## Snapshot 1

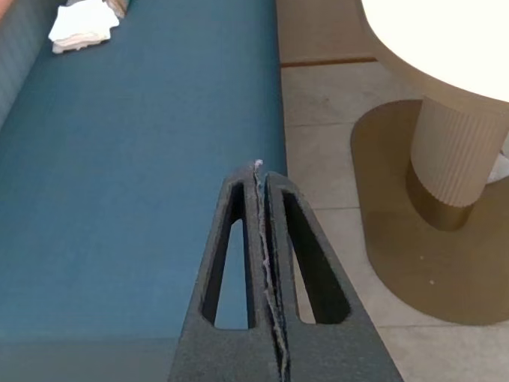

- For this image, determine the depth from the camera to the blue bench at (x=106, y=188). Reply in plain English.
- About 73.3 cm.
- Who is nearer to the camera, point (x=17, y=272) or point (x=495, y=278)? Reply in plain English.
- Point (x=17, y=272) is in front.
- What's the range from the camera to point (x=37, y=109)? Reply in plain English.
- Estimated at 88.7 cm.
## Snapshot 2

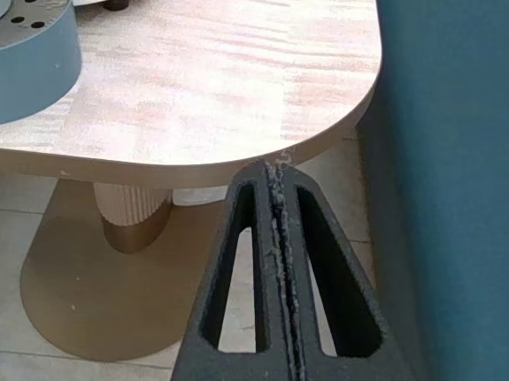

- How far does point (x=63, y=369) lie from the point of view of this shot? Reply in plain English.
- Estimated at 94.7 cm.
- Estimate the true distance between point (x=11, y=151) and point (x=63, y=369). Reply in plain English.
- My estimate is 73.5 cm.
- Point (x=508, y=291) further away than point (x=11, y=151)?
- Yep.
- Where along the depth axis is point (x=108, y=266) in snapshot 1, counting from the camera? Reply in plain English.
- 63.9 cm, roughly.
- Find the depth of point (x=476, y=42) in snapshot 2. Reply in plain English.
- The depth is 95.6 cm.
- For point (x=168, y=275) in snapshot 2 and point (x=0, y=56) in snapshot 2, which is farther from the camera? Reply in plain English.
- I think point (x=168, y=275) in snapshot 2.
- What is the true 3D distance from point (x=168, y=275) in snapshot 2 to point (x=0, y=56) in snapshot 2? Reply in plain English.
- Just about 82.0 cm.
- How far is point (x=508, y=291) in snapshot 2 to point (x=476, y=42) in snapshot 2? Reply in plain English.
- Roughly 48.9 cm in a straight line.
